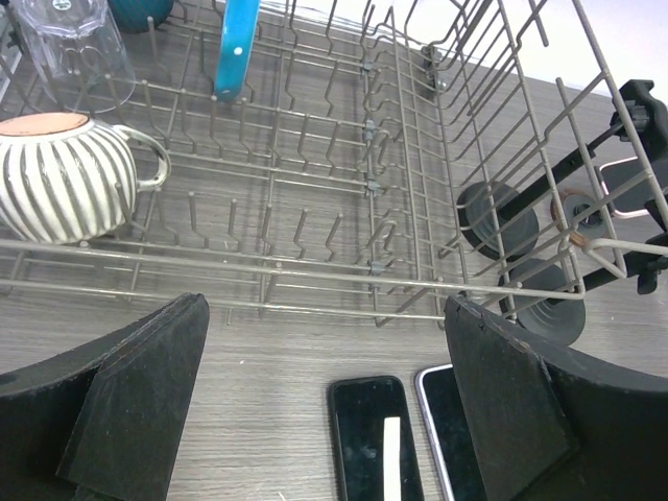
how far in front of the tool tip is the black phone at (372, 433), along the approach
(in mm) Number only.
29
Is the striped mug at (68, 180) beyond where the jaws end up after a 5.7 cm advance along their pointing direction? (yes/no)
yes
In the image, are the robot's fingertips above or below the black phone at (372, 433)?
above
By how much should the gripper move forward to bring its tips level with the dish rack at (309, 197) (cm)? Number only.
26.2
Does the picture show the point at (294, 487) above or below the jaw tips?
below
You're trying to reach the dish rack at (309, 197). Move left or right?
left
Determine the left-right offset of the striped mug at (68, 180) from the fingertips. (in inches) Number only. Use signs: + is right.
-6.8
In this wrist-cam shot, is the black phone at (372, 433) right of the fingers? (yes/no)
yes
